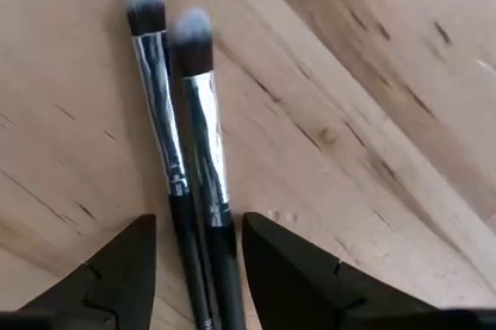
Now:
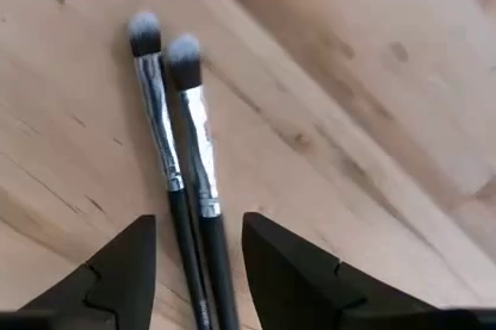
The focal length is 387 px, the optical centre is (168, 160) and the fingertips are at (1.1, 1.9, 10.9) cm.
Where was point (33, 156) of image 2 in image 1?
[11, 154]
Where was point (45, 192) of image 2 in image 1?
[26, 196]
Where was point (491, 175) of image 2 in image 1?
out of view
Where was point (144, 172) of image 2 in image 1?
[143, 171]
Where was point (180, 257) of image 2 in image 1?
[182, 269]
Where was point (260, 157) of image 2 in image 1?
[278, 155]
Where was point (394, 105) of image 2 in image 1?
[433, 97]
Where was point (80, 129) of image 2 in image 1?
[68, 122]
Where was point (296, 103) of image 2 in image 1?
[321, 92]
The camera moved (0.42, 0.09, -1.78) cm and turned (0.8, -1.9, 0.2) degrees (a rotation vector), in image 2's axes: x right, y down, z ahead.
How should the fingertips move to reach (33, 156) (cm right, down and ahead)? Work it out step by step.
Same point in image 1: (11, 154)
Lens distortion: small
With the camera's turn undone = (11, 154) rotated by (-0.8, 1.9, -0.2) degrees = (26, 160)
Shift in x = 26 − 33 = -7 px, too small to triangulate
Depth ≈ 11.7 cm
Right of the camera = (x − centre x) × depth ÷ focal length = (33 − 168) × 11.7 ÷ 387 = -4.1 cm
Down from the camera = (y − centre y) × depth ÷ focal length = (156 − 160) × 11.7 ÷ 387 = -0.1 cm
Offset = (right, down, depth) − fingertips = (-4.1, -0.1, 11.7) − (1.1, 1.9, 10.9) = (-5.2, -2.0, 0.8) cm
Between the fingers? no
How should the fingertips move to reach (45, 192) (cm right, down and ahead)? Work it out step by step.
Same point in image 1: (26, 196)
Lens distortion: small
With the camera's turn undone = (26, 196) rotated by (-0.8, 1.9, -0.2) degrees = (40, 201)
Shift in y = 201 − 192 = 9 px, too small to triangulate
Depth ≈ 12.1 cm
Right of the camera = (x − centre x) × depth ÷ focal length = (45 − 168) × 12.1 ÷ 387 = -3.8 cm
Down from the camera = (y − centre y) × depth ÷ focal length = (192 − 160) × 12.1 ÷ 387 = 1.0 cm
Offset = (right, down, depth) − fingertips = (-3.8, 1.0, 12.1) − (1.1, 1.9, 10.9) = (-4.9, -0.9, 1.2) cm
Between the fingers? maybe
